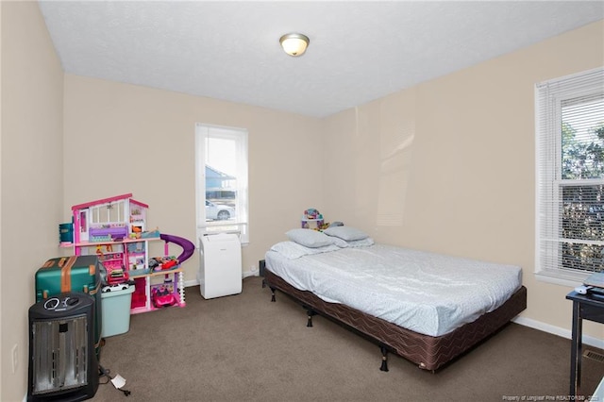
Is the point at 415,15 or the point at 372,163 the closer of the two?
the point at 415,15

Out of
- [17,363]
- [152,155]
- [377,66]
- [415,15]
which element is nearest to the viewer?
[17,363]

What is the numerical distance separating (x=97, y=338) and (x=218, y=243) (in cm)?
162

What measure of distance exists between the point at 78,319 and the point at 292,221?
3.45 m

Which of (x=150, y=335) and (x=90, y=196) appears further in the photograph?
(x=90, y=196)

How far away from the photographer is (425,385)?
203 centimetres

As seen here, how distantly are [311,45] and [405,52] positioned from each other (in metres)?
0.92

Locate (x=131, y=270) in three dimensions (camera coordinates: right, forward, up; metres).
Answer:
(-1.90, 3.42, -0.77)

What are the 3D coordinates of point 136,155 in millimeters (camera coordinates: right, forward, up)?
(-2070, 3834, 572)

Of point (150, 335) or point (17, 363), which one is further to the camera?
point (150, 335)

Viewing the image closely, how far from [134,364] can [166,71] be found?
287 centimetres

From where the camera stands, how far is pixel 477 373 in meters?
2.15

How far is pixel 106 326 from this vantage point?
109 inches

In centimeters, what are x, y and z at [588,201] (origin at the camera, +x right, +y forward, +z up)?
(243, 261, 0)

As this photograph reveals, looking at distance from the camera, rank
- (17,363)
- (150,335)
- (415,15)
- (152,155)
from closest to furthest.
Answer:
(17,363) → (415,15) → (150,335) → (152,155)

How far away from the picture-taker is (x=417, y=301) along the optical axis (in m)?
2.05

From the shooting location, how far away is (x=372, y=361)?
91.3 inches

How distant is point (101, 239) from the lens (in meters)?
3.23

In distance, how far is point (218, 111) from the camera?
441 cm

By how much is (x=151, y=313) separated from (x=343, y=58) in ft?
11.0

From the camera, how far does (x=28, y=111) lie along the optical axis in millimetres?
2016

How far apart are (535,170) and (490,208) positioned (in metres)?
0.53

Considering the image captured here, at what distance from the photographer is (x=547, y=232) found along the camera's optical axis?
2.80 metres
